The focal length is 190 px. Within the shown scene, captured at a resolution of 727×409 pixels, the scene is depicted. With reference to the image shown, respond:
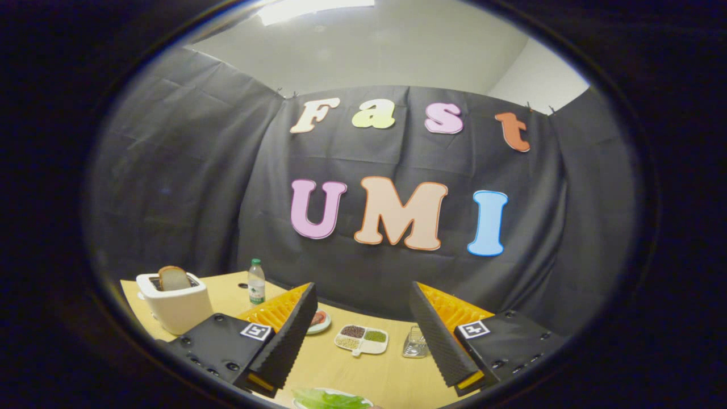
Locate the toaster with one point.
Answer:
(176,307)

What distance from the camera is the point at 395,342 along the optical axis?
1.479 feet

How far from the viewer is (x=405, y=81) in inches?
40.17

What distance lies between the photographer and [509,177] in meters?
0.56

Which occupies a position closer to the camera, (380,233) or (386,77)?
(380,233)

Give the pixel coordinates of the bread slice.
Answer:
[173, 278]

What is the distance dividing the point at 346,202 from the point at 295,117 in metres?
0.68

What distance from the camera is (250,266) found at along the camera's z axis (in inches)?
33.18

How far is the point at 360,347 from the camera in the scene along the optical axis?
0.40m

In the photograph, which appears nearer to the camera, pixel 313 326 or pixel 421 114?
pixel 313 326

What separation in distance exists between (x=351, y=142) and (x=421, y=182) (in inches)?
14.08

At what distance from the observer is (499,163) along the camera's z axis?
1.878ft

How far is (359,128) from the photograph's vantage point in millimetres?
743

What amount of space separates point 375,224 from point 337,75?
1362 millimetres

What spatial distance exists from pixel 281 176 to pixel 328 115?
42.3cm

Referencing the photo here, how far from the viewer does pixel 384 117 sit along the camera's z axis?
0.71 metres

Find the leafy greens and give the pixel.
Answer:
(330,399)

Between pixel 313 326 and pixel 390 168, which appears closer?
pixel 313 326

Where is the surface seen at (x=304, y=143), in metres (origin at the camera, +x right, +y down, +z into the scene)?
(-0.310, -0.384, 0.816)

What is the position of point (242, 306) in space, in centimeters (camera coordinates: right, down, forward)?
(-44.2, 38.3, 45.9)
